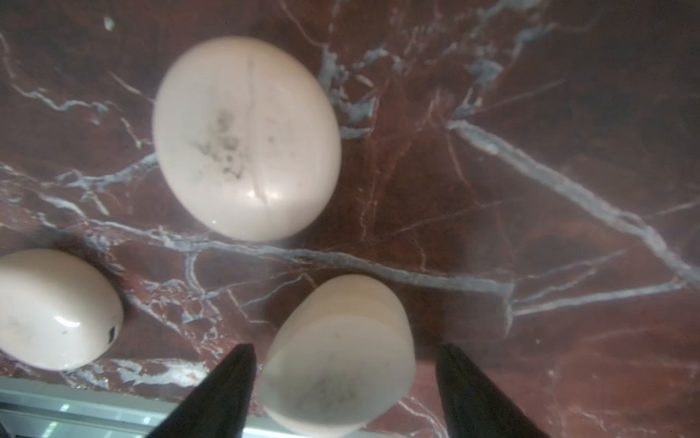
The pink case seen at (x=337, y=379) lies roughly 21 mm from the fingertips.
